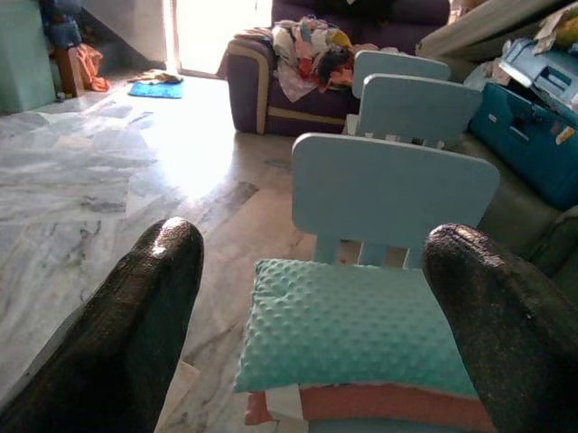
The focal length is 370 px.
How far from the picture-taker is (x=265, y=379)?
1.745ft

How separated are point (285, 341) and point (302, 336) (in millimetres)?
27

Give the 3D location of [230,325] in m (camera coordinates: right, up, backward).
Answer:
(-0.191, -0.333, -1.099)

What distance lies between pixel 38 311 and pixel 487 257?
1.274 m

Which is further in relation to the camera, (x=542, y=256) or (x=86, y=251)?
(x=86, y=251)

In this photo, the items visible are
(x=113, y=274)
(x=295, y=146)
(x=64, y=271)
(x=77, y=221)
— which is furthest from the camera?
(x=77, y=221)

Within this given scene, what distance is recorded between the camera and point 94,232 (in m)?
1.351

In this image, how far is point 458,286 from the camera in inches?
3.42

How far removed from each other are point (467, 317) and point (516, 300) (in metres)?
0.017

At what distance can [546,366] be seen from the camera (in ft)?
0.198

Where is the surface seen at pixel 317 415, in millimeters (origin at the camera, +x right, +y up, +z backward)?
(36, -318, -575)

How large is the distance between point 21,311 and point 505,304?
1300 millimetres

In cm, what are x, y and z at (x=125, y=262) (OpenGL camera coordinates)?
(-3.5, -1.0, -7.5)

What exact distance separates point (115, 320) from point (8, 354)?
1176mm

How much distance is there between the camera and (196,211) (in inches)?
60.57

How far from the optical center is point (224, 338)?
3.472 feet

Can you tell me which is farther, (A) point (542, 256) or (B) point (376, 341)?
(A) point (542, 256)

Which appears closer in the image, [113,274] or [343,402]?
[113,274]

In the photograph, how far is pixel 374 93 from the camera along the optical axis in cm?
113.4

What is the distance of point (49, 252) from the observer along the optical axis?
4.077 feet

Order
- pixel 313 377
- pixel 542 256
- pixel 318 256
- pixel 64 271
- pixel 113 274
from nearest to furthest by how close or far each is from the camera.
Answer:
pixel 113 274 < pixel 313 377 < pixel 318 256 < pixel 542 256 < pixel 64 271

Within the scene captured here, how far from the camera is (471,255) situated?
8.3 centimetres

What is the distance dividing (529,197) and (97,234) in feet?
4.670
